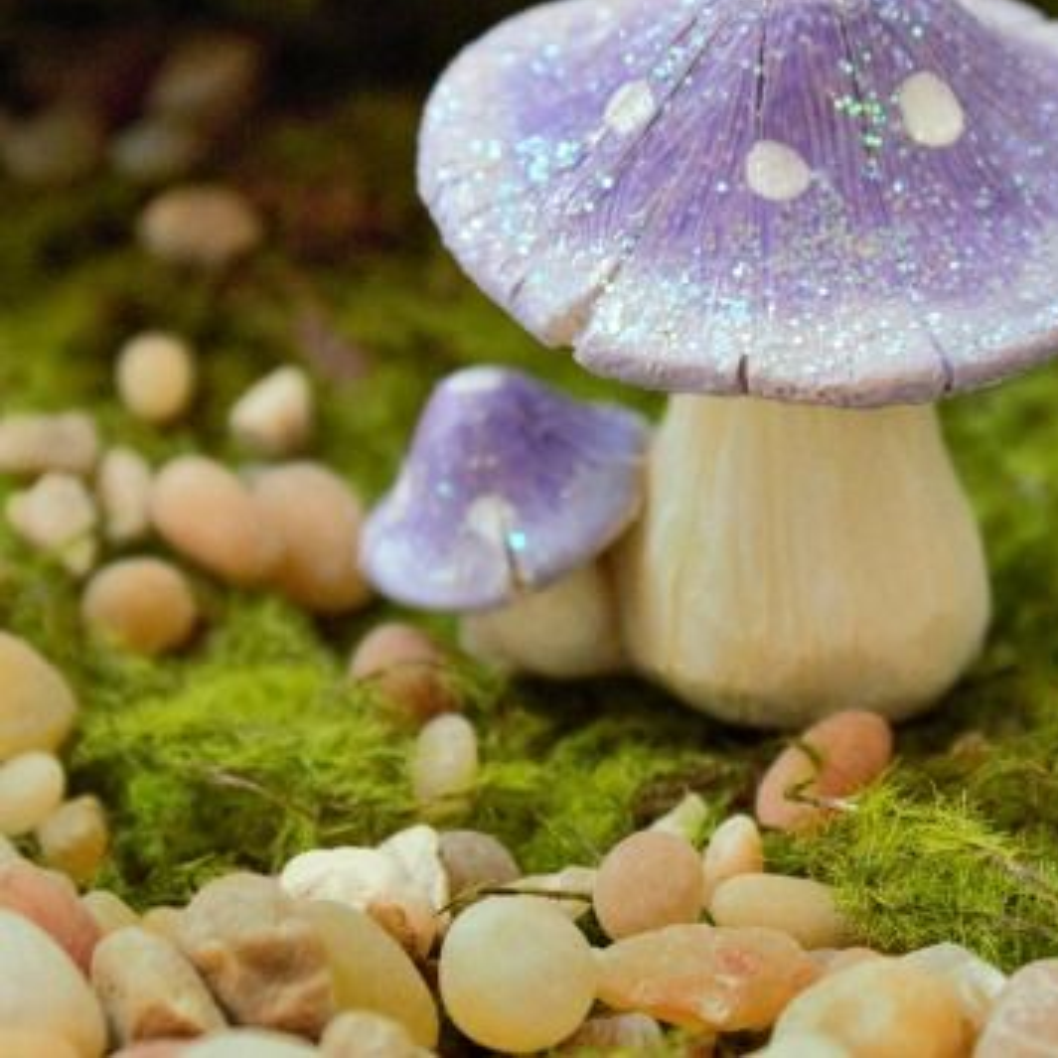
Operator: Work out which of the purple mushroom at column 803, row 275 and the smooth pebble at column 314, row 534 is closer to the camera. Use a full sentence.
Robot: Of the purple mushroom at column 803, row 275 and the smooth pebble at column 314, row 534, nearest the camera position is the purple mushroom.
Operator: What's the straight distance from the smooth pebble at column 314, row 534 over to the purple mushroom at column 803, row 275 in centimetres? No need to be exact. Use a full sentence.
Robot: The vector from the smooth pebble at column 314, row 534 to the purple mushroom at column 803, row 275 has a length of 6 cm.
